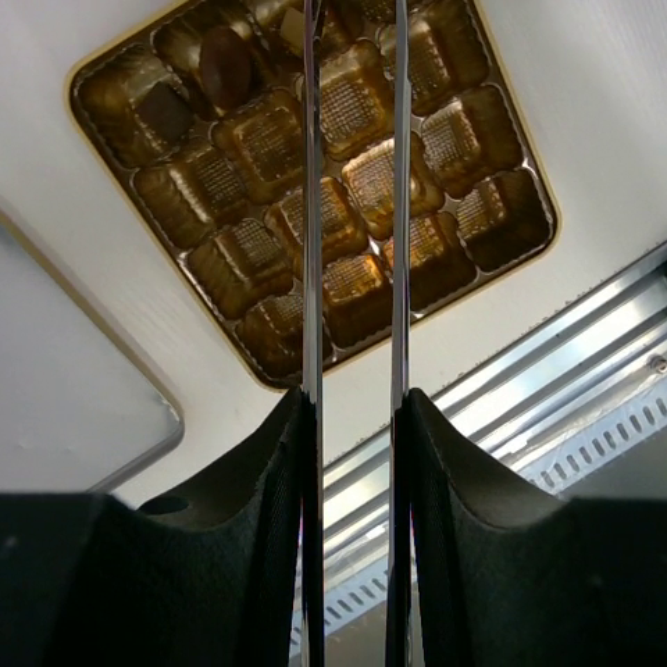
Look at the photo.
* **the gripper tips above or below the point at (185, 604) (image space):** above
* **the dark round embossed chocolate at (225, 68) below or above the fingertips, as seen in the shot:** above
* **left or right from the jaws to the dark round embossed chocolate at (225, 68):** left
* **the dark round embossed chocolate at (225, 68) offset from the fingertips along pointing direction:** 180 millimeters
